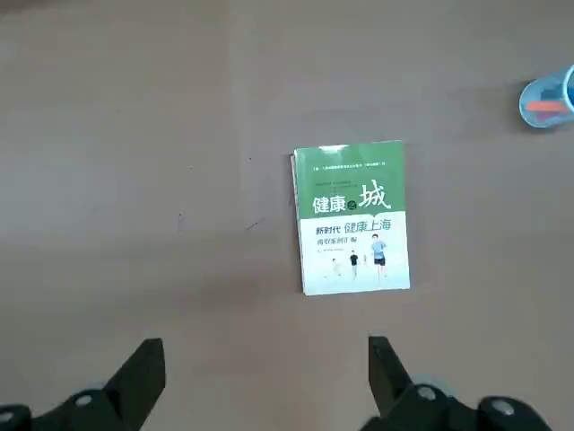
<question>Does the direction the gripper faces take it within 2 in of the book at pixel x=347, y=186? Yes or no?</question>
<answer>no</answer>
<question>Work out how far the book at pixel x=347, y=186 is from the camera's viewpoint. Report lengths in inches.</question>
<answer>22</answer>
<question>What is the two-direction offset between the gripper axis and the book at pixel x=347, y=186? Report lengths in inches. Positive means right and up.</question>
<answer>(4, 2)</answer>
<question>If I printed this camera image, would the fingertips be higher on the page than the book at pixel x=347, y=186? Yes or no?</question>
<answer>no</answer>
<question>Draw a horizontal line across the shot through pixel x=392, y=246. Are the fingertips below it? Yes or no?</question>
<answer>yes</answer>
